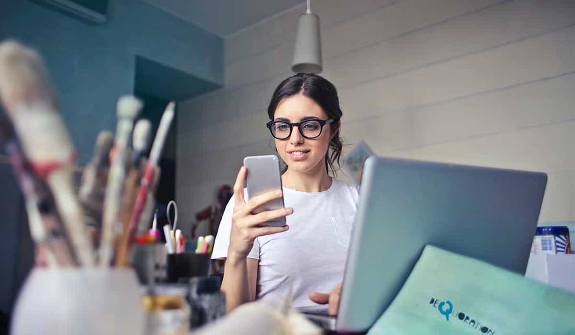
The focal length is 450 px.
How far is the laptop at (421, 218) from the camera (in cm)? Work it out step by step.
Edge pixels: (309, 316), (547, 177)
Physical span parallel to the image plane ~ 43.1 cm
Apparent span = sqrt((547 - 309)**2 + (316 - 177)**2) = 276 px
Distance from the camera = focal length * physical span / apparent span = 450 * 43.1 / 276 = 70.3 cm
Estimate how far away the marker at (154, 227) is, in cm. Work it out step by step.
Edge pixels: (156, 209), (156, 240)
Physical span parallel to the image plane ~ 6.1 cm
Apparent span = 240 - 209 = 31 px
Distance from the camera = focal length * physical span / apparent span = 450 * 6.1 / 31 = 88.5 cm
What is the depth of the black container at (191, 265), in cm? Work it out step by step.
Edge pixels: (167, 266), (209, 266)
Physical span parallel to the image plane ~ 6.7 cm
Apparent span = 209 - 167 = 42 px
Distance from the camera = focal length * physical span / apparent span = 450 * 6.7 / 42 = 71.8 cm
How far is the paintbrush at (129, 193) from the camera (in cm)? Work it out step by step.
Edge pixels: (144, 118), (117, 267)
Physical span parallel to the image plane ~ 16.3 cm
Apparent span = sqrt((144 - 117)**2 + (267 - 118)**2) = 151 px
Distance from the camera = focal length * physical span / apparent span = 450 * 16.3 / 151 = 48.6 cm
